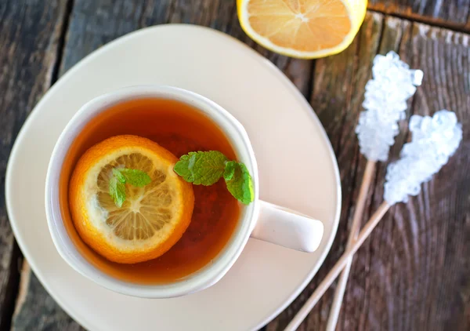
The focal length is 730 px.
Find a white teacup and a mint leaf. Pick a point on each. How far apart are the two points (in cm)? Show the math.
White teacup: at (250, 215), depth ≈ 31.0 cm
Mint leaf: at (201, 167), depth ≈ 32.9 cm
Offset across the image ≈ 2.9 cm
Depth offset = 32.9 − 31.0 = 1.9 cm
Straight-line distance = √(offset across the image² + depth offset²) = √(2.9² + 1.9²) = 3.5 cm
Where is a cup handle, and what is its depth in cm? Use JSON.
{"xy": [287, 228], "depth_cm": 31.1}
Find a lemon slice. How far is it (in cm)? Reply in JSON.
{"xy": [141, 205], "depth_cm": 33.0}
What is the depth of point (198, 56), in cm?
35.5
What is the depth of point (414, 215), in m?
0.405
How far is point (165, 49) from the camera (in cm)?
35.5
